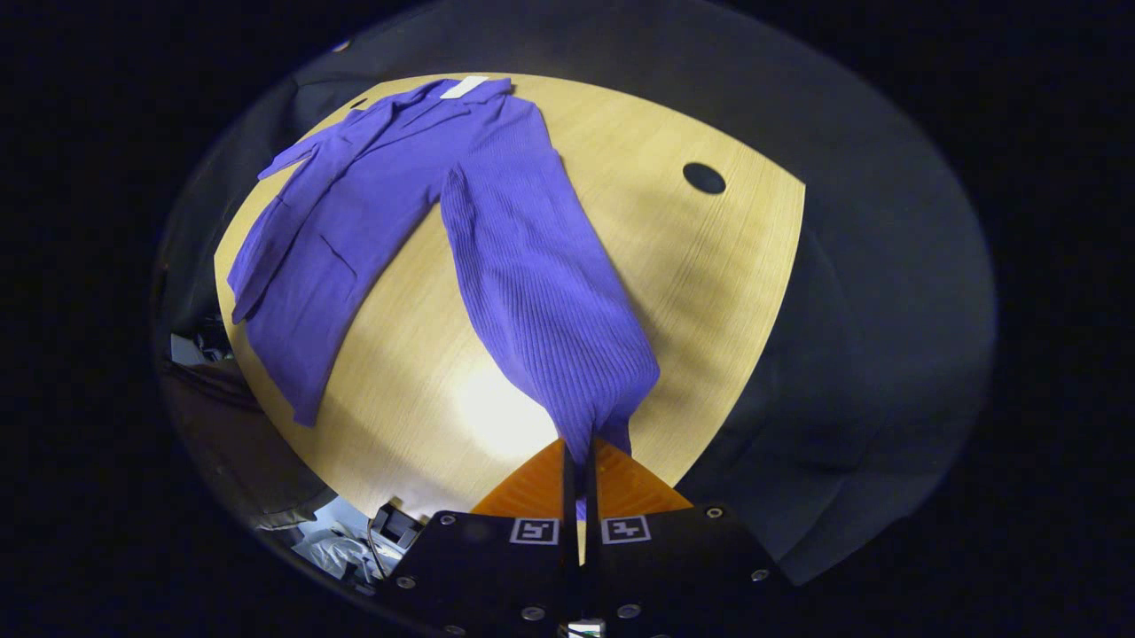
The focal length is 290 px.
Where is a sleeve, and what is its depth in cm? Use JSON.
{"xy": [557, 329], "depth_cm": 19.8}
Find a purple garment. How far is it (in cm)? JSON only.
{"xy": [423, 149], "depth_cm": 26.3}
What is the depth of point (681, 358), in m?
0.233
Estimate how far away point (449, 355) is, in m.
0.232
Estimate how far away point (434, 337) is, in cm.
23.4
